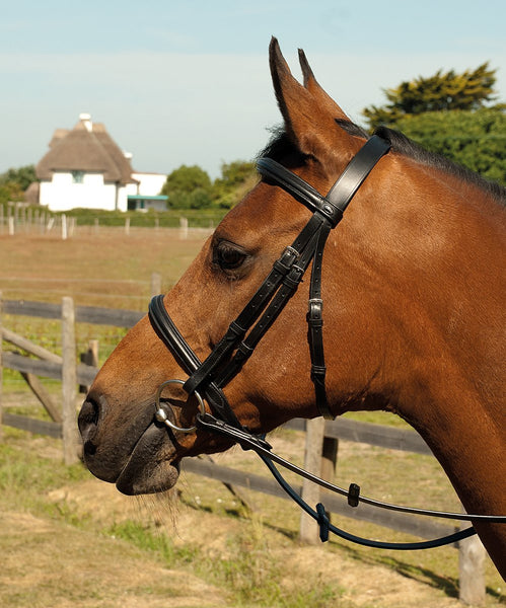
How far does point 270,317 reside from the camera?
2.19 metres

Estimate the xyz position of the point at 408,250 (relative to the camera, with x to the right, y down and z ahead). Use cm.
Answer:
(44, -15, 214)

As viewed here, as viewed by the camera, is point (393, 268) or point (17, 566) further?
point (17, 566)

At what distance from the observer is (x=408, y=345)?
2166 millimetres

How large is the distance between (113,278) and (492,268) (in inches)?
1044

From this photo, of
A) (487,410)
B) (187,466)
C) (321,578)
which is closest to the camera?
(487,410)

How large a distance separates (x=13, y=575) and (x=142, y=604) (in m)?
1.15

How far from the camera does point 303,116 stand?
86.7 inches

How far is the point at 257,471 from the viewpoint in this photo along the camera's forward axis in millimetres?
8492

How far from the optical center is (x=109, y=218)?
4884 centimetres

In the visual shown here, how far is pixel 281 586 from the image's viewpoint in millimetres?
5617

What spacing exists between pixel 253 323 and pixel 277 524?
520 cm

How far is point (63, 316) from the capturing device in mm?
8930

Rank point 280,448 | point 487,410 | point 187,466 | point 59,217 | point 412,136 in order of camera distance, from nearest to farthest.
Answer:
point 487,410
point 187,466
point 280,448
point 412,136
point 59,217

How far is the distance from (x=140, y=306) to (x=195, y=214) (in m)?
33.2

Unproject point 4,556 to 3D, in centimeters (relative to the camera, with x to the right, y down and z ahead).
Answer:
(-200, 204, 608)

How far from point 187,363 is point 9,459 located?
714cm

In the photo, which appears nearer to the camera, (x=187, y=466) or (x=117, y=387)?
(x=117, y=387)

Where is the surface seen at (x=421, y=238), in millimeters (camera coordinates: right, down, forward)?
(479, -186, 2145)

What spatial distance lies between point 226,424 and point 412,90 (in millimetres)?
36893

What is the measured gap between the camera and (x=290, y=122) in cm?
219

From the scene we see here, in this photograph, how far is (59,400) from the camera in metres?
11.8

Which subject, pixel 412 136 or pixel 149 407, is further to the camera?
pixel 412 136
